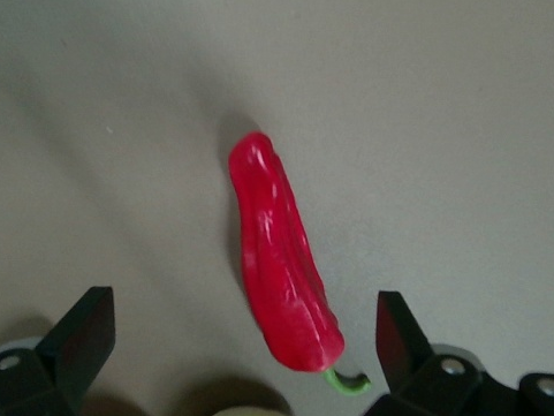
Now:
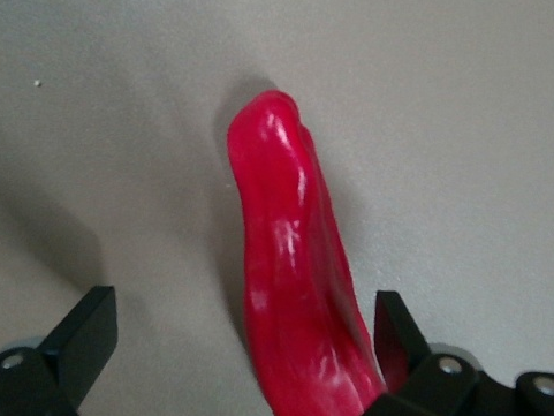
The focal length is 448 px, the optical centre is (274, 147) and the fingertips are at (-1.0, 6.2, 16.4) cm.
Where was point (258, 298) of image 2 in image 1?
[249, 257]
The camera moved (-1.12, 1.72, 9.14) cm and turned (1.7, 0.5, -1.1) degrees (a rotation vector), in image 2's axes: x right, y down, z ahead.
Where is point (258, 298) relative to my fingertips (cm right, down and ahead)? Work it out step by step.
Match in image 1: (249, 257)
Lens distortion: small
With the camera's turn undone = (249, 257) rotated by (-1.7, -0.5, 1.1) degrees = (243, 271)
Parallax in y = 271 − 298 = -27 px
Pixels from centre = 271 − 147 = 124 px
Depth = (focal length × move down − pixels from centre × move ahead) / parallax = (448 × 1.72 − 124 × 9.14) / (-27) = (770.56 − 1133.36) / (-27) = -362.8 / (-27) = 13.4 cm
Right of the camera = (x − centre x) × depth / focal length = (258 − 274) × 13.4 / 448 = -0.5 cm
Down from the camera = (y − centre y) × depth / focal length = (298 − 147) × 13.4 / 448 = 4.5 cm
From the fingertips = (right, down, depth) − fingertips = (-0.5, 4.5, 13.4) − (-1.0, 6.2, 16.4) = (0.5, -1.7, -3.0) cm
Is that point where the fingertips would close? no
